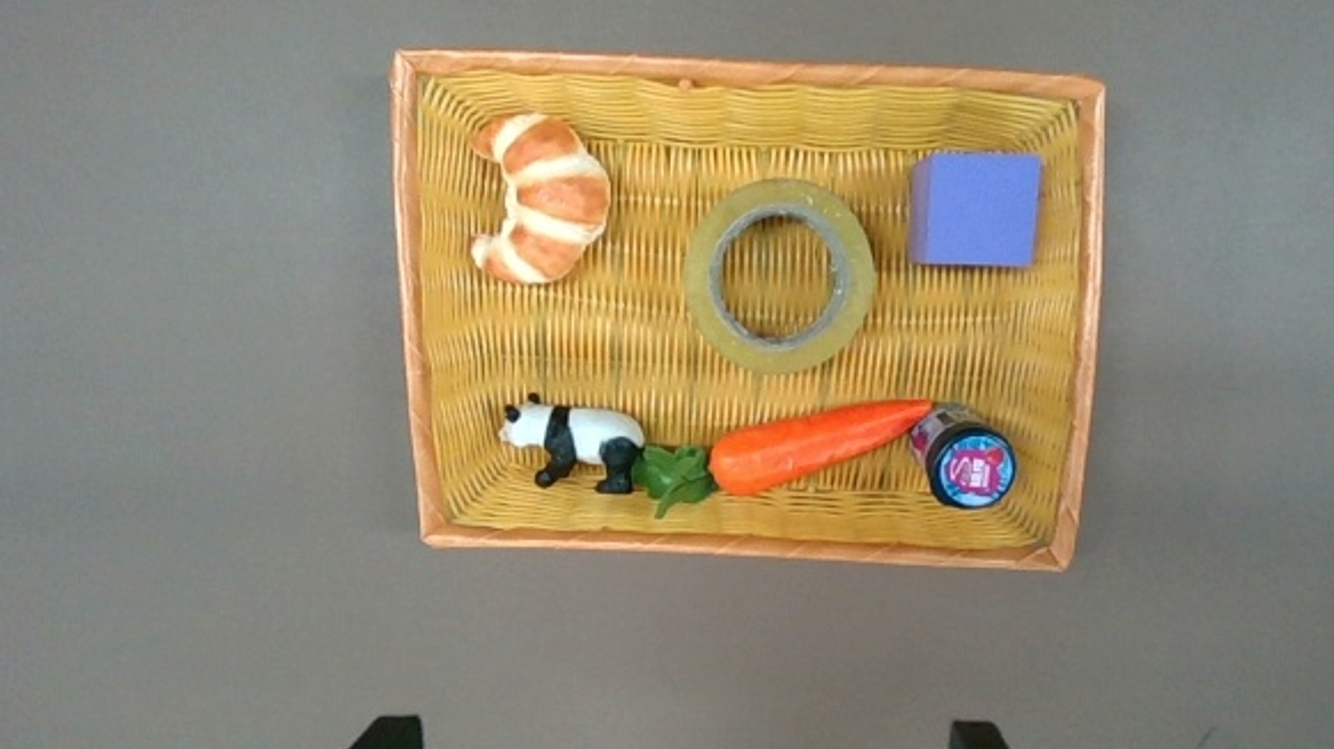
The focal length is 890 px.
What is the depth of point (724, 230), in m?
0.512
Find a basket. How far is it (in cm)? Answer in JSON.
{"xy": [685, 129], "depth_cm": 53.6}
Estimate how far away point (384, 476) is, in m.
0.593
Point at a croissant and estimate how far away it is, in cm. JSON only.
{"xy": [559, 196], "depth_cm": 50.9}
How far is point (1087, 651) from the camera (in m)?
0.613
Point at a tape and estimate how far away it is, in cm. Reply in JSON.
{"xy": [768, 198], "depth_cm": 50.9}
